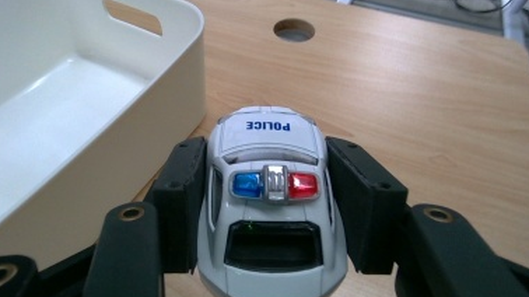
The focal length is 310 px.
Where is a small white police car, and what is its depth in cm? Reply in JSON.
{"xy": [273, 245], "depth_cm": 7.5}
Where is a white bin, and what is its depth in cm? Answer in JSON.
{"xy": [73, 88], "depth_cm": 30.5}
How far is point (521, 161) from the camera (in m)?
0.249
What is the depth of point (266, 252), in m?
0.075
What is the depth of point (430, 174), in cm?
24.3
